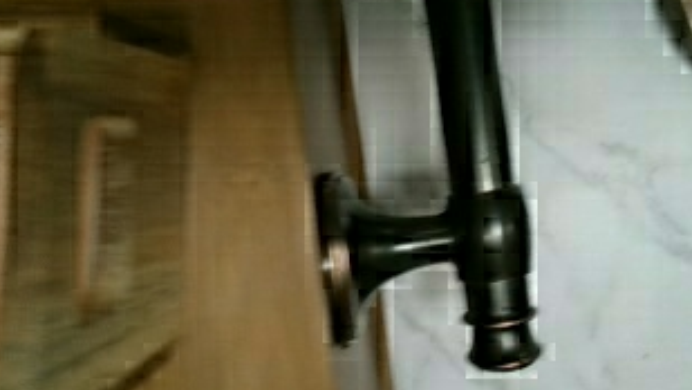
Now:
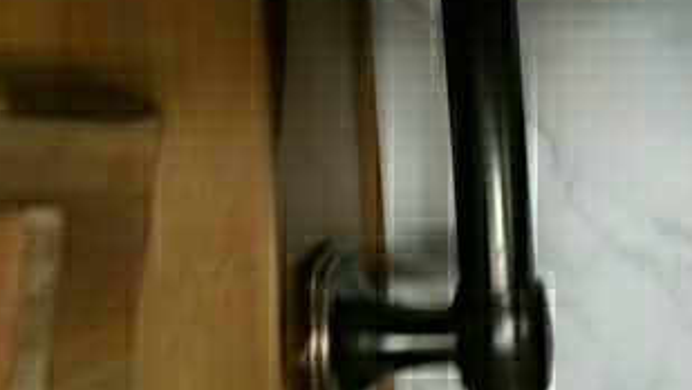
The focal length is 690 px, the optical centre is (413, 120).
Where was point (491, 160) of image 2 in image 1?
[471, 80]
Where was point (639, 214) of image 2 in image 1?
[589, 139]
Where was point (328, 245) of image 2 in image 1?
[330, 175]
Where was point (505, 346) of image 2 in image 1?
[496, 238]
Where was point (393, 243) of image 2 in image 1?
[374, 189]
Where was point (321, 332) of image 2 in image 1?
[339, 243]
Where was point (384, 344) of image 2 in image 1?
[393, 246]
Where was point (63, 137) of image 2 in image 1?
[135, 60]
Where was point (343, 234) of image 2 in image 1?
[340, 167]
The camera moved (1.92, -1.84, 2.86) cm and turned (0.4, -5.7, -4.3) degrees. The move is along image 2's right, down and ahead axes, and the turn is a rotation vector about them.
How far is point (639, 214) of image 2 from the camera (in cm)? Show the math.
In image 1: (589, 139)
Lens distortion: small
With the camera's turn undone = (589, 139) rotated by (-0.4, 5.7, 4.3) degrees = (662, 161)
Shift in y = 161 - 214 = -53 px
Pixels from centre = 161 - 120 = 41 px
Depth = (focal length * move down - pixels from centre * move ahead) / shift = (690 * (-1.84) - 41 * 2.86) / (-53) = (-1269.6 - 117.26) / (-53) = -1386.86 / (-53) = 26.2 cm
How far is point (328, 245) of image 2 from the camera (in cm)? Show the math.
In image 1: (330, 175)
Lens distortion: small
With the camera's turn undone = (330, 175) rotated by (-0.4, 5.7, 4.3) degrees = (395, 176)
Shift in y = 176 - 245 = -69 px
Pixels from centre = 176 - 120 = 56 px
Depth = (focal length * move down - pixels from centre * move ahead) / shift = (690 * (-1.84) - 56 * 2.86) / (-69) = (-1269.6 - 160.16) / (-69) = -1429.76 / (-69) = 20.7 cm
